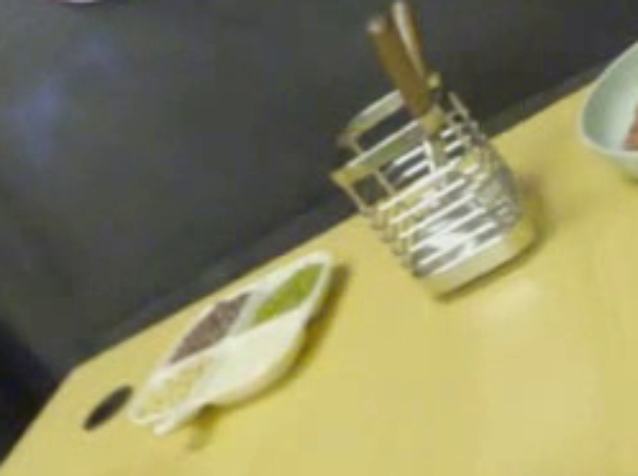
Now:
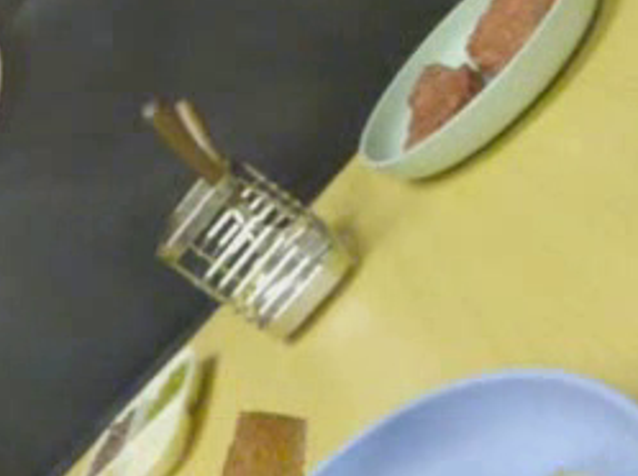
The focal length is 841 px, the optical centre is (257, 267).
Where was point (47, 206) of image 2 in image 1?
[221, 51]
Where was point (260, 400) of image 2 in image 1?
[384, 358]
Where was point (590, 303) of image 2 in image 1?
out of view
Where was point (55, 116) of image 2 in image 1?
out of view
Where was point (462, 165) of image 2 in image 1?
out of view
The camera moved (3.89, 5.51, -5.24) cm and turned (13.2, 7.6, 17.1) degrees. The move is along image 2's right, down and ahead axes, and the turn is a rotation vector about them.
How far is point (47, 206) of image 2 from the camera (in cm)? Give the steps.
Match in image 1: (221, 51)
Lens distortion: too large to triangulate
Depth by eye ≈ 89.7 cm
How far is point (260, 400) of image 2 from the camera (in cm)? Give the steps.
Match in image 1: (384, 358)
Lens distortion: too large to triangulate
Depth by eye ≈ 49.4 cm
